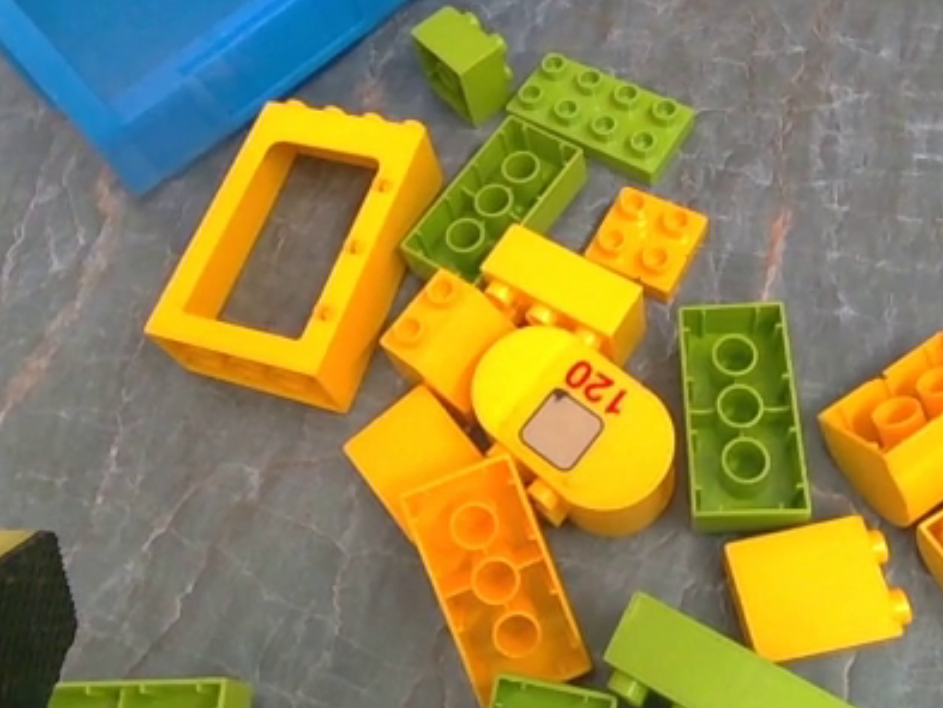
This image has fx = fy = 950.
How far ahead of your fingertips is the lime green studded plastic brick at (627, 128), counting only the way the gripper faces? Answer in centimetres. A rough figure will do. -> The lime green studded plastic brick at (627, 128): 26 cm.
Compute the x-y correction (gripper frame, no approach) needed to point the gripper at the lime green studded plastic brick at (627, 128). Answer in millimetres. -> The in-plane displacement from the gripper axis to the lime green studded plastic brick at (627, 128) amounts to 37 mm right and 45 mm down.
